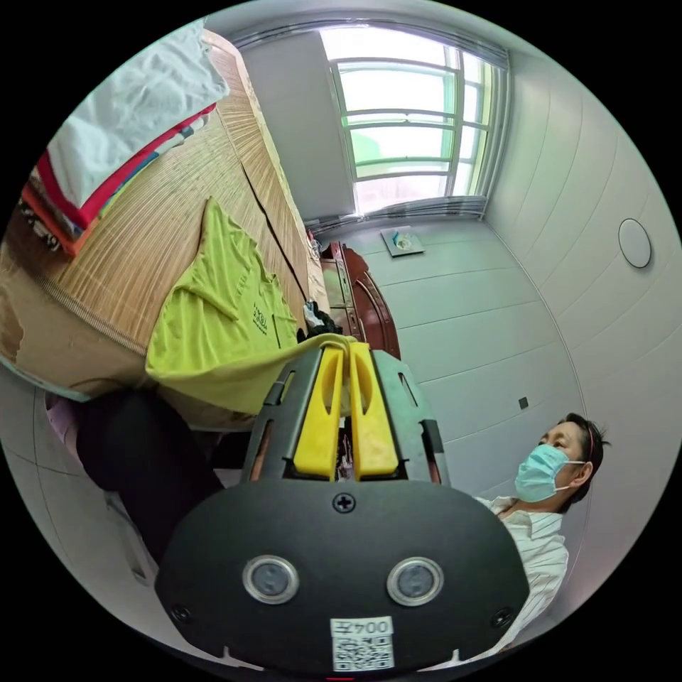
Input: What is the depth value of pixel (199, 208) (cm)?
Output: 30.0 cm
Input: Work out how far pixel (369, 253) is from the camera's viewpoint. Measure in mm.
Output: 2267 mm
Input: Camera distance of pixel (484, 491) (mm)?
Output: 1158 mm
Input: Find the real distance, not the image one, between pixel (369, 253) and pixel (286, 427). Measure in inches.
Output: 98.9 in
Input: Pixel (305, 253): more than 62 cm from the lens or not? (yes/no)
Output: yes
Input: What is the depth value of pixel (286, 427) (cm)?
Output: 7.0 cm
